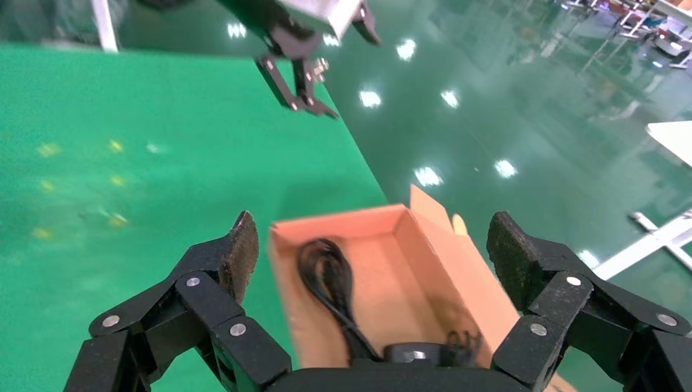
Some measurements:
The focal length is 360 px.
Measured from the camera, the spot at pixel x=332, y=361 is 360 mm away.
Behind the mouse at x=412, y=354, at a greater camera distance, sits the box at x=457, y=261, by 100 mm.
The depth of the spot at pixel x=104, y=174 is 420 mm.
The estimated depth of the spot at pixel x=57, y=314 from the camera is 312 mm.
